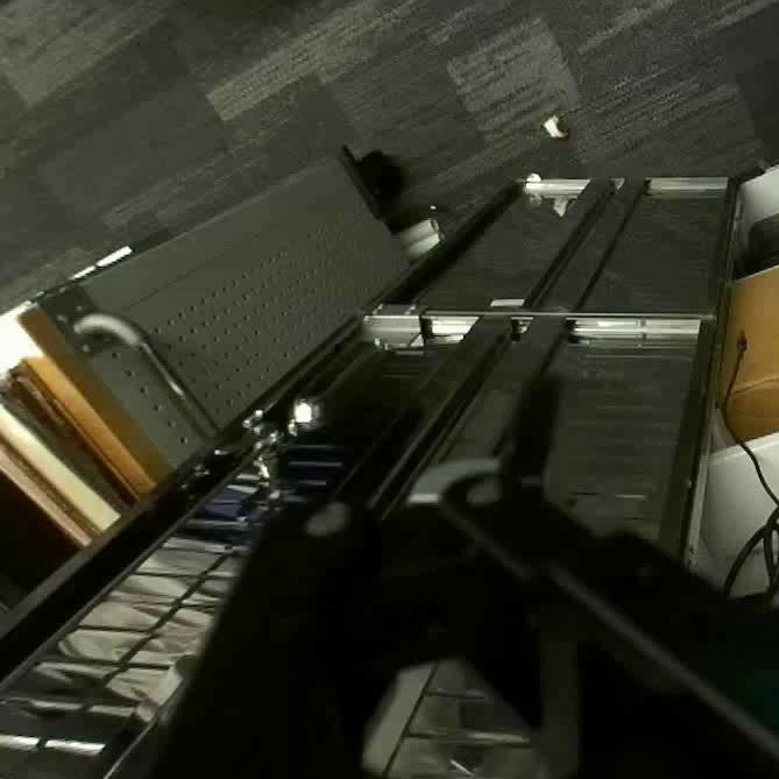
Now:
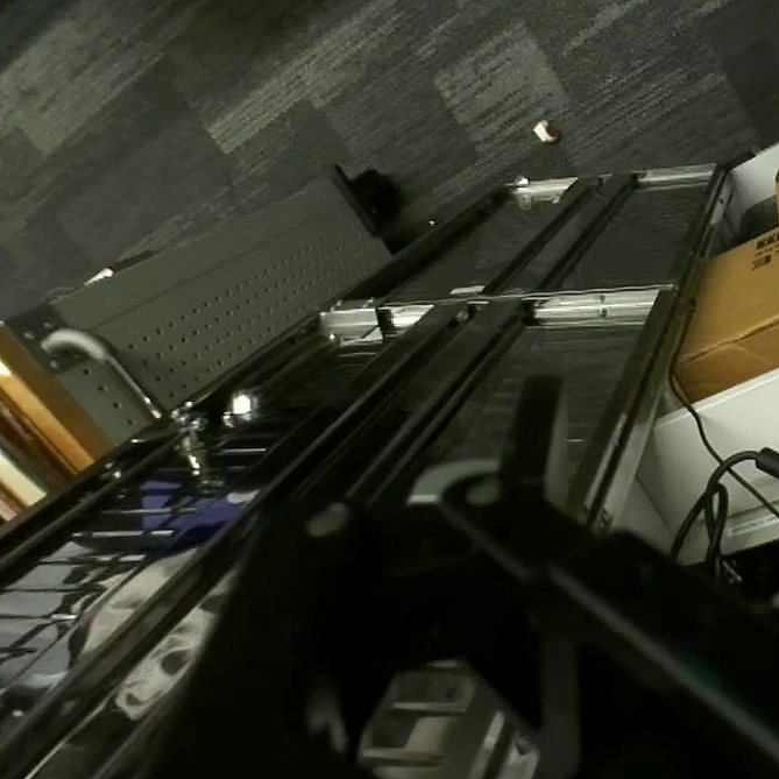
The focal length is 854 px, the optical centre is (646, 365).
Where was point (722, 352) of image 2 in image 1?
[766, 389]
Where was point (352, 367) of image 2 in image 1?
[405, 378]
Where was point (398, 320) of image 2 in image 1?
[438, 328]
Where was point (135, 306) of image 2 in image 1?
[159, 289]
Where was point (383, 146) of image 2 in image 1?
[389, 127]
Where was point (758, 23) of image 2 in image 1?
[775, 41]
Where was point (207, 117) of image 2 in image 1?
[207, 82]
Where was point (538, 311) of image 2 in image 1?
[579, 329]
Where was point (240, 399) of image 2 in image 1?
[302, 408]
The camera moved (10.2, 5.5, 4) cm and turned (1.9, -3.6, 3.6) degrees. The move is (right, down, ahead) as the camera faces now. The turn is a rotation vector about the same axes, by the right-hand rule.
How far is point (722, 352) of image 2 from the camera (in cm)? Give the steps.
In image 1: (766, 389)
Lens distortion: small
Corrected for the turn = (766, 389) rotated by (-1.9, 3.6, -3.6) degrees = (824, 408)
Shift in x = 824 - 722 = 102 px
Pixels from centre = 824 - 646 = 178 px
Depth = (focal length * move right - pixels from centre * move ahead) / shift = (854 * 10.2 - 178 * 4) / 102 = (8710.8 - 712) / 102 = 7998.8 / 102 = 78.4 cm
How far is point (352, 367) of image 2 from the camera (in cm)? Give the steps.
In image 1: (405, 378)
Lens distortion: small
Corrected for the turn = (405, 378) rotated by (-1.9, 3.6, -3.6) degrees = (464, 419)
Shift in x = 464 - 352 = 112 px
Pixels from centre = 464 - 646 = -182 px
Depth = (focal length * move right - pixels from centre * move ahead) / shift = (854 * 10.2 - (-182) * 4) / 112 = (8710.8 - (-728)) / 112 = 9438.8 / 112 = 84.3 cm
